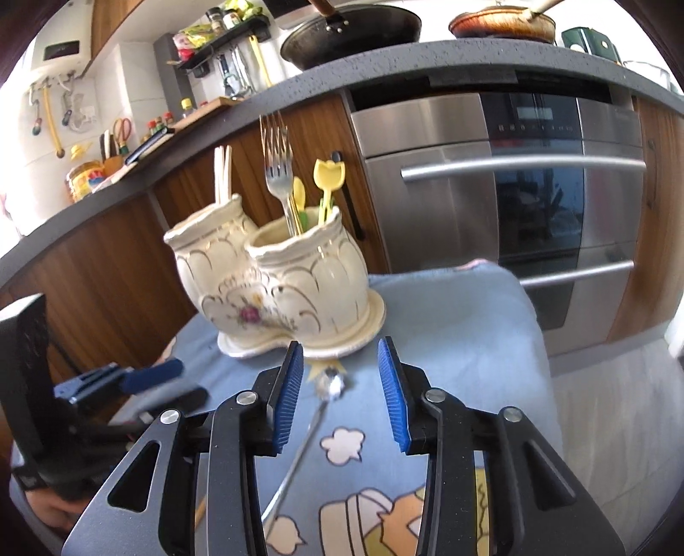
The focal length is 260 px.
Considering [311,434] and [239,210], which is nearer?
[311,434]

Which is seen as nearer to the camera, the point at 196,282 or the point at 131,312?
the point at 196,282

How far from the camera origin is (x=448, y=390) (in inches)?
6.54

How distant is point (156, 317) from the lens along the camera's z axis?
1.538 feet

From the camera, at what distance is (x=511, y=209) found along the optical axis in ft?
1.17

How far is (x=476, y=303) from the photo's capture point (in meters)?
0.23

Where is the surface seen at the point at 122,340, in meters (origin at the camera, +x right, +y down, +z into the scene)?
(-0.435, 0.114, 0.375)

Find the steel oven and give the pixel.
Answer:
(500, 180)

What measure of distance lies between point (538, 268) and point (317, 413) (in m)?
0.46

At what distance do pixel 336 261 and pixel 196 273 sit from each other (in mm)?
117

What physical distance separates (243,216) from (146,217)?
0.44 m

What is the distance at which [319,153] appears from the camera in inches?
14.80

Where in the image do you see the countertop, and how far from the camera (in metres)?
(385, 60), 0.255 metres

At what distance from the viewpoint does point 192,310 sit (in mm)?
575

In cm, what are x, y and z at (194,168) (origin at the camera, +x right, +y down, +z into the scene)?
(-29.0, -22.4, 42.2)

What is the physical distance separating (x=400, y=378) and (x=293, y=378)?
4.1 centimetres

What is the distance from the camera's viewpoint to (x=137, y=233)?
1.434ft

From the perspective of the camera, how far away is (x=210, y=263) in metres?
0.19
